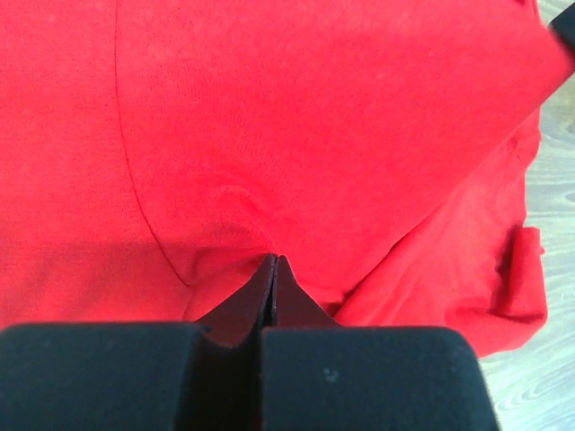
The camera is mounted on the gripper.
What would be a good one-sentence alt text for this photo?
A black gripper reaches over a rumpled red cloth on a pale wood-grain surface.
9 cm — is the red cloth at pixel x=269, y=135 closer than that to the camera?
No.
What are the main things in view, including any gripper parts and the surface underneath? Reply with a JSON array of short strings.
["red cloth", "black gripper", "light wood-grain surface"]
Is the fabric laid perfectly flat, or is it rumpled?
Rumpled, with folds
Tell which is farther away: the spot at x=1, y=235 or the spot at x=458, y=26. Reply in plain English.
The spot at x=458, y=26, I'd say.
